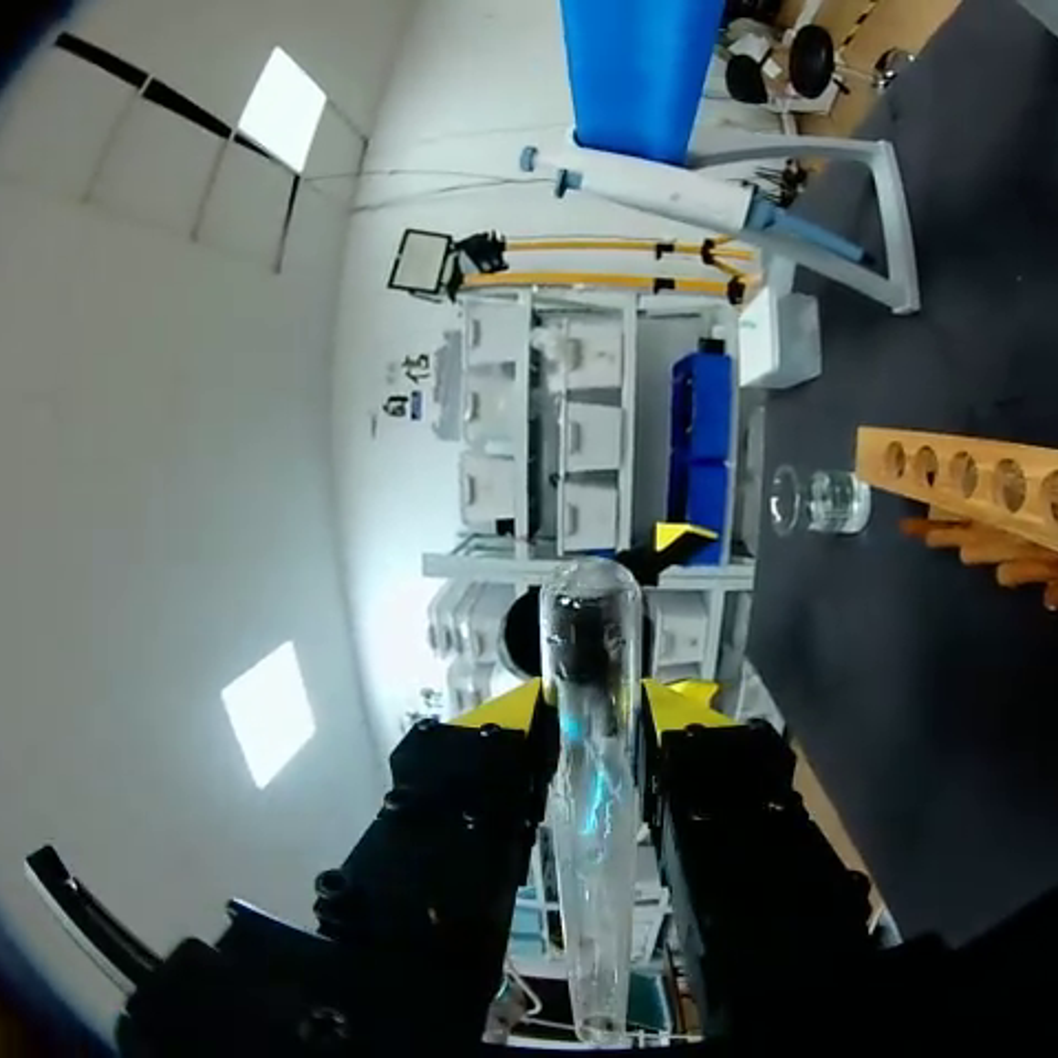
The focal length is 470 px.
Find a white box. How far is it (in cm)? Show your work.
Position in the image: (594, 428)
Edge pixels: (592, 404), (592, 470)
Apparent size = 470 - 404 = 66 px
True size ≈ 25.3 cm
Distance = focal length * true size / apparent size = 470 * 25.3 / 66 = 180.2 cm
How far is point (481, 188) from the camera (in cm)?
209.7
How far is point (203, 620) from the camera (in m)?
1.418
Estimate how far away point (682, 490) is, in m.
2.168
